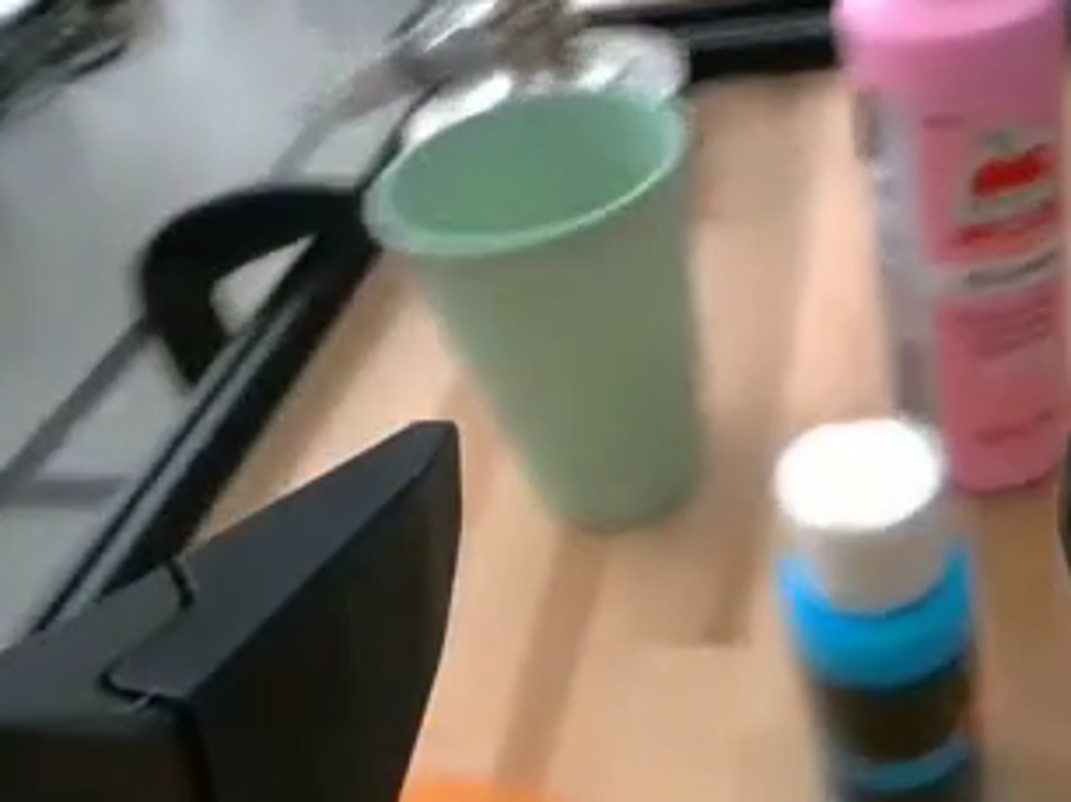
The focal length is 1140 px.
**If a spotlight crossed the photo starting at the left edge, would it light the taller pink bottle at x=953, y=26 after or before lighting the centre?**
After.

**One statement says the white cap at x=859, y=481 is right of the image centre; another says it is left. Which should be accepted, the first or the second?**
The first.

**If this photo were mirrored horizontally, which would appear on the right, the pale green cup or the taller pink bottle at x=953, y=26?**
The pale green cup.

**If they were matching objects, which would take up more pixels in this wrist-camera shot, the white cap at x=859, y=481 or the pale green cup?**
The white cap.

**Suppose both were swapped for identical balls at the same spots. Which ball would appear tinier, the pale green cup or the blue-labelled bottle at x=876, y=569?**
The pale green cup.

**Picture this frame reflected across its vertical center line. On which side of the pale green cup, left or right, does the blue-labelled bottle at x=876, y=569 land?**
Left.

